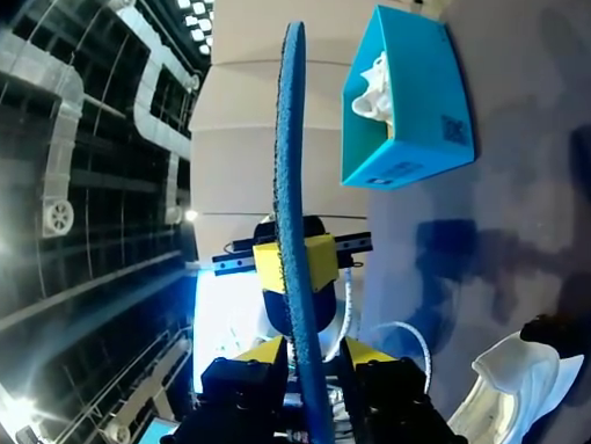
**Question:** Which is further off, point [174, 63] or point [202, 260]?
**Answer:** point [174, 63]

**Question:** I'd like to know the distance between point [478, 343] and point [327, 244]. Measure in metres.
**Answer:** 0.31

**Question:** Distance from camera: which is greater, point [128, 244] or point [517, 219]?
**Answer:** point [128, 244]

**Question:** Check if point [327, 244] is closer to camera than point [478, 343]. True or false?
**Answer:** True.

**Question:** Report the depth value at point [253, 218]. Measure in metres.
**Answer:** 1.91

